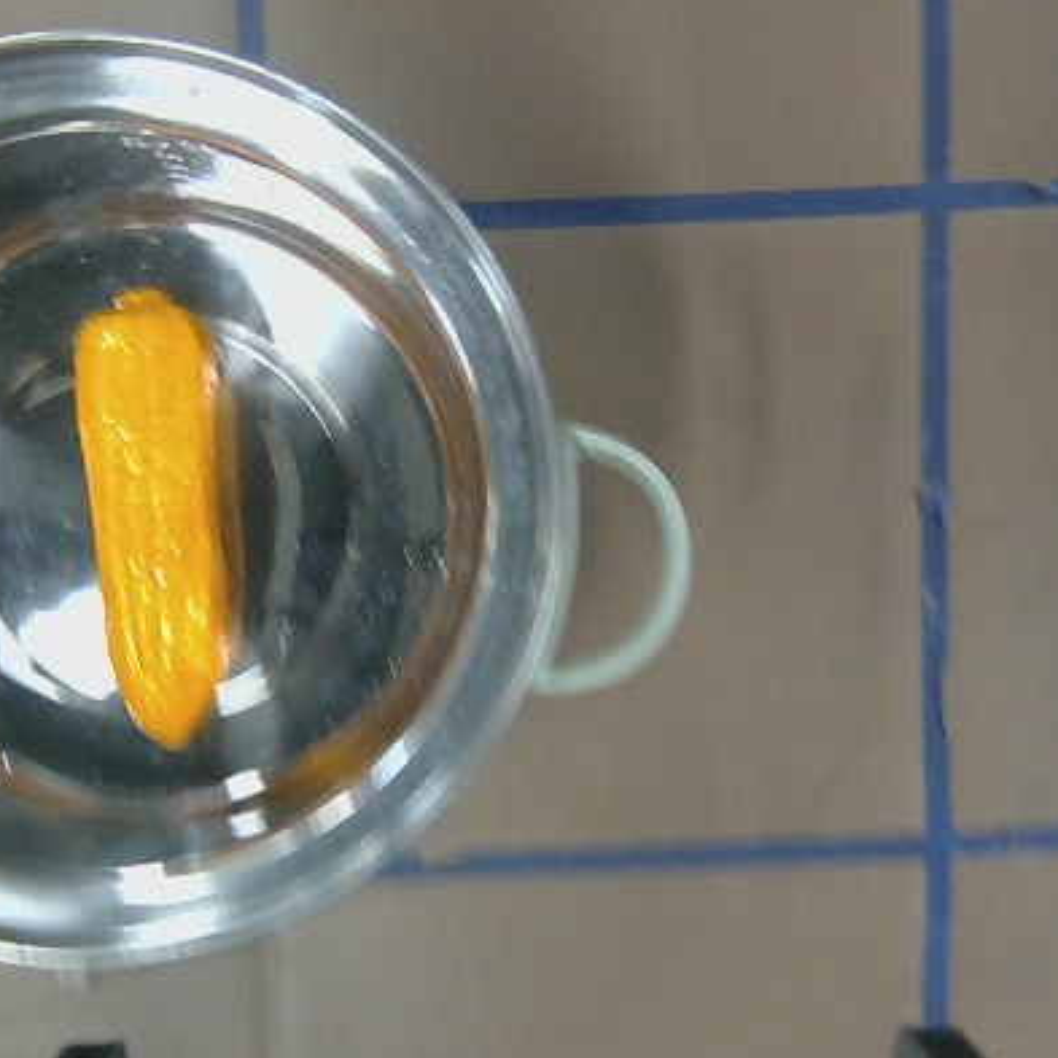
width check, the corn seen at (144, 351) vs 7.4 cm: is it wider
Reply YES or NO.

NO.

Check the length of the corn seen at (144, 351).

Estimated 13.6 cm.

